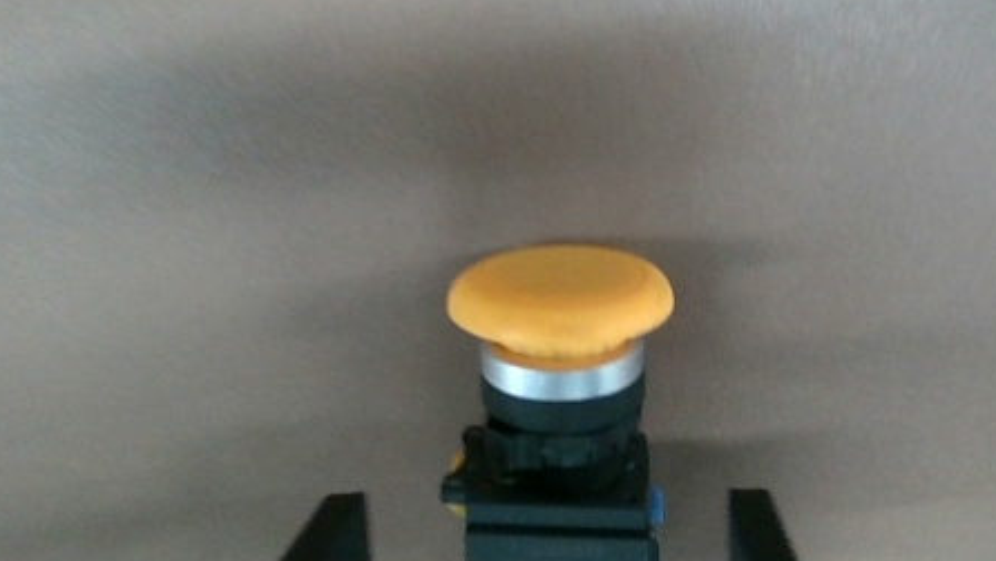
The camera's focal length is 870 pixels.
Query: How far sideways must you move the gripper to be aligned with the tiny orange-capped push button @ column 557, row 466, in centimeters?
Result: Right 0.3 centimeters
